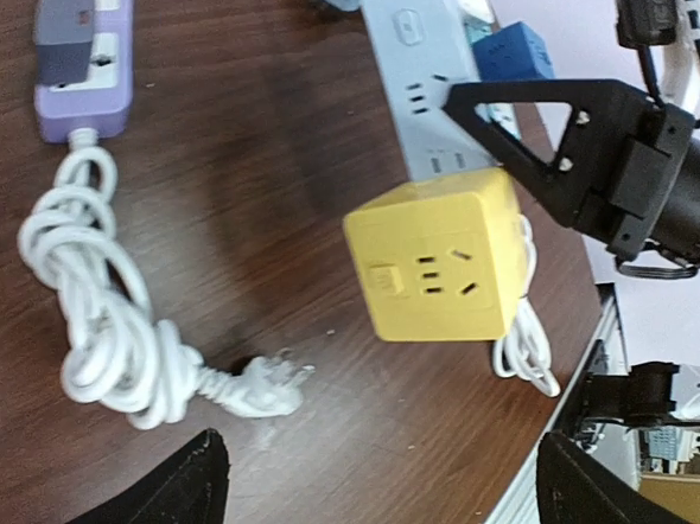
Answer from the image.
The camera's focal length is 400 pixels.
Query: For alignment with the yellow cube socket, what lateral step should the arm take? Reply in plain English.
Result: Close to 0.8 inches to the right.
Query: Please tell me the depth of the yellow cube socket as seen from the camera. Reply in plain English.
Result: It's 5.6 inches away.
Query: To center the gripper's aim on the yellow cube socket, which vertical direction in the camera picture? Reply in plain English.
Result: Up.
